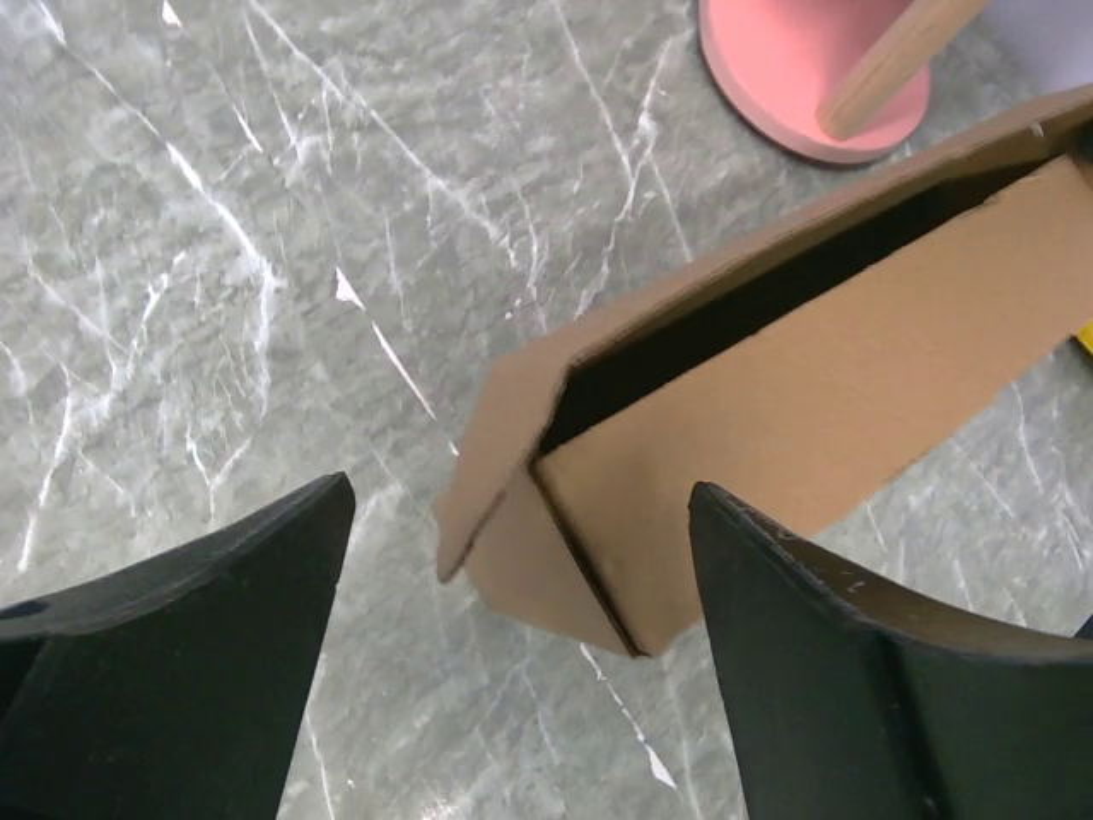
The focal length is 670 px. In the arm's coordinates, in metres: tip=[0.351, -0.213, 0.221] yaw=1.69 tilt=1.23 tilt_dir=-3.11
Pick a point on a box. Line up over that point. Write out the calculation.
Box: at (788, 371)
Spot straight below the gripper: (433, 577)
Error right in the image ≈ 0.085 m
Error up in the image ≈ 0.047 m
Image right, in the arm's axes = (cos(yaw), sin(yaw)) = (cos(1.69), sin(1.69)) = (-0.119, 0.993)
Image up, in the arm's axes = (-sin(yaw), cos(yaw)) = (-0.993, -0.119)
Move = error right × image right + error up × image up = 0.085 × (-0.119, 0.993) + 0.047 × (-0.993, -0.119) = (-0.057, 0.079) m
Target = tip + move = (0.351, -0.213) + (-0.057, 0.079) = (0.294, -0.134) m
Length of the move = √((-0.057)² + 0.079²) = 0.097 m
Lined up already (within 0.02 m)? 0.097 ≥ 0.02, so no
